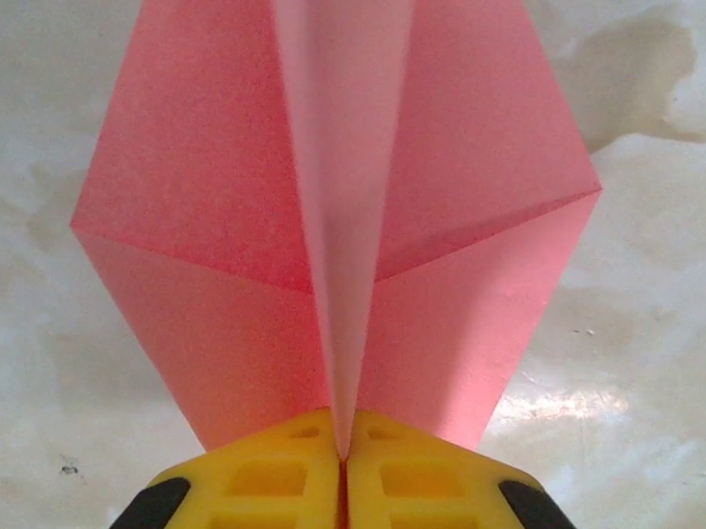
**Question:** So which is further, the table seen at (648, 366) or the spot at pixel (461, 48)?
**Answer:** the table seen at (648, 366)

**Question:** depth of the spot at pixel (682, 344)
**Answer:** roughly 11.3 cm

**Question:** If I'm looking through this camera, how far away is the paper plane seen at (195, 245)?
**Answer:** roughly 7.9 cm

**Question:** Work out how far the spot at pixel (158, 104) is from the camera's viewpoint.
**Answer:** roughly 7.9 cm

